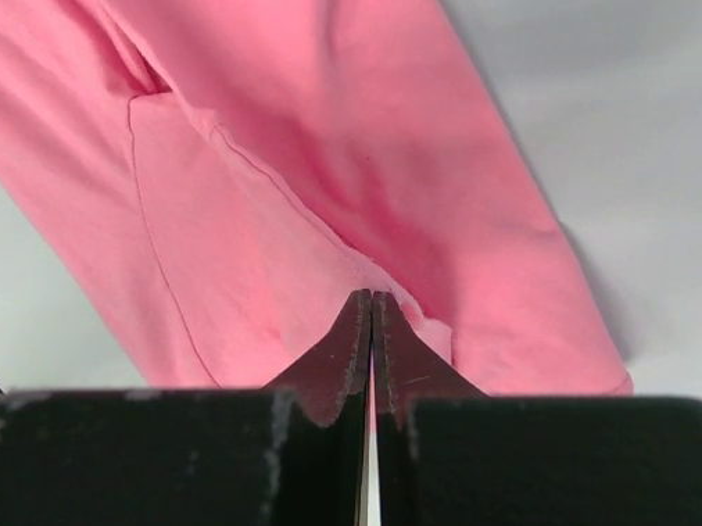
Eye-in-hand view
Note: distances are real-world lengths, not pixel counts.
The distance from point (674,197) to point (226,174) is 20.4 centimeters.
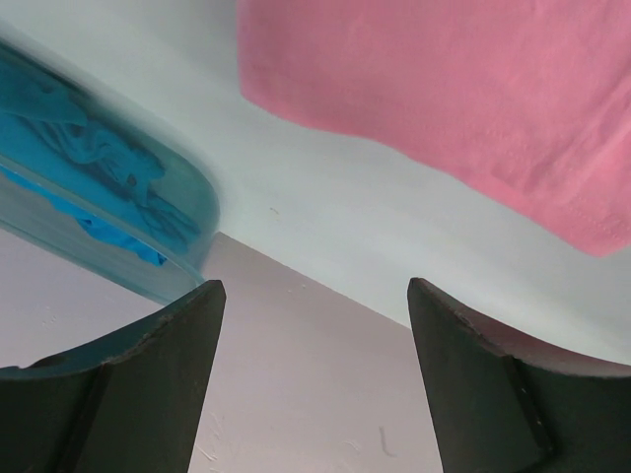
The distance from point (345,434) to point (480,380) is 42.1 centimeters.
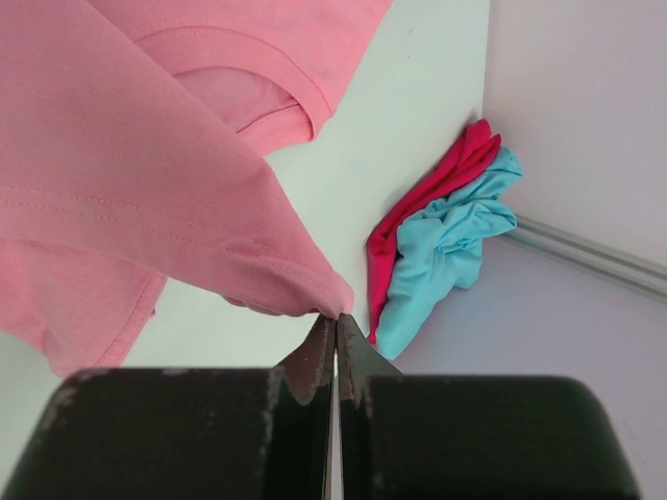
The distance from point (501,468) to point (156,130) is 18.0 centimeters.
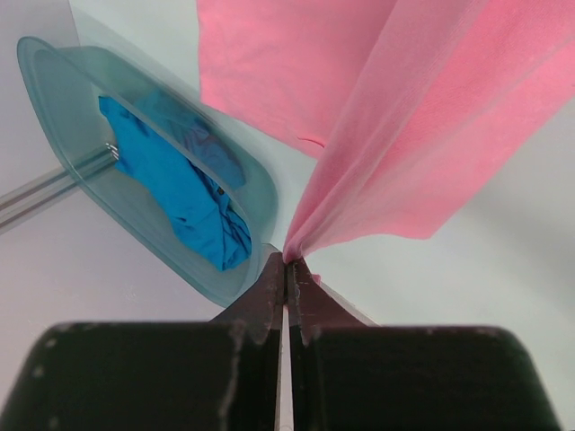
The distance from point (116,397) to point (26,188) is 59.0 centimeters.
